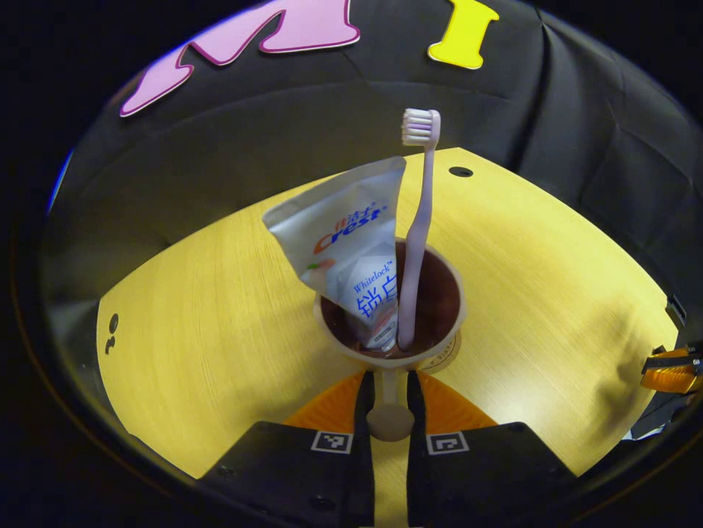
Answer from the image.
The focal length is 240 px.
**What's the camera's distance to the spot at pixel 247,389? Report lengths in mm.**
It's 197 millimetres away.

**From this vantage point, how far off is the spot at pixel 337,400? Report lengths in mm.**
Approximately 101 millimetres.

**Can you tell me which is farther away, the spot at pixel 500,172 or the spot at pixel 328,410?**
The spot at pixel 500,172, by depth.

